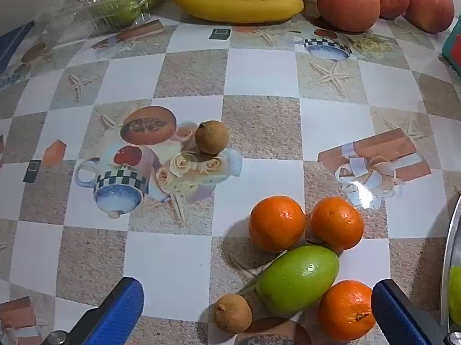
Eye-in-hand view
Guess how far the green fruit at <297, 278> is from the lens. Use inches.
The depth is 6.0 inches.

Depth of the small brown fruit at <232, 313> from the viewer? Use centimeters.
Looks like 15.5 centimeters.

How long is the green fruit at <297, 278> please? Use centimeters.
Estimated 5.3 centimeters.

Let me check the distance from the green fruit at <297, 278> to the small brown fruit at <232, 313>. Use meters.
~0.045 meters

